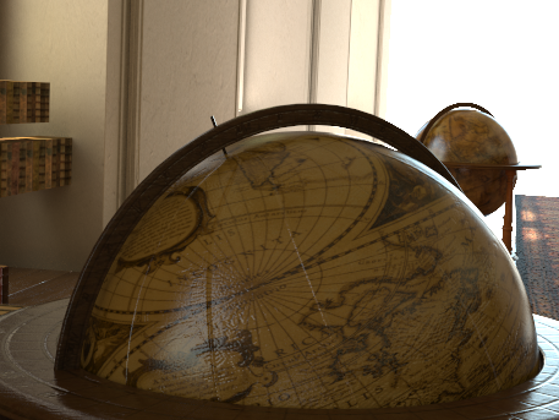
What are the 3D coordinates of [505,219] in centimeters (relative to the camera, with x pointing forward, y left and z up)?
(820, -173, -8)

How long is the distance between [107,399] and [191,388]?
129 millimetres

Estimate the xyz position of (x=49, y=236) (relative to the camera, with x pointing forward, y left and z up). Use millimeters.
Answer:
(8512, 1761, -206)

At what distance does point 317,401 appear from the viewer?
1672mm

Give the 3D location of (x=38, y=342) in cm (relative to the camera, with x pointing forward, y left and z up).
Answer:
(203, 44, -24)

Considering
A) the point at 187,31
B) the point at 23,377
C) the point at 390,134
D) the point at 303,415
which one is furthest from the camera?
the point at 187,31

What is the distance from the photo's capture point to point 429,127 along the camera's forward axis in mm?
8402

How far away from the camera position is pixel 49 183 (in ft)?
26.4

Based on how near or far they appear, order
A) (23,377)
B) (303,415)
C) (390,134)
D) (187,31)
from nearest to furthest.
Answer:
1. (303,415)
2. (23,377)
3. (390,134)
4. (187,31)

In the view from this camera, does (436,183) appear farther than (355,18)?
No

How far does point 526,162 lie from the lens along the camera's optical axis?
28.2 ft

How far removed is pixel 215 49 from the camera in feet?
35.6

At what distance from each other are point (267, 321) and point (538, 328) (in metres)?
0.83

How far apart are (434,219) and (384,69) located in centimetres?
2318

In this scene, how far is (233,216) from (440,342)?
0.40 meters

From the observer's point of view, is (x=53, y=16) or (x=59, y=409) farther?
(x=53, y=16)

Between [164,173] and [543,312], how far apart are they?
587 centimetres

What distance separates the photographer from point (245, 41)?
16.0 m

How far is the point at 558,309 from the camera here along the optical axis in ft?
24.7

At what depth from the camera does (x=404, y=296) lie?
1731mm

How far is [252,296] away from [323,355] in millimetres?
146

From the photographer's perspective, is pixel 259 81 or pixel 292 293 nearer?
pixel 292 293

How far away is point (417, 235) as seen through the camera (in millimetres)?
1802
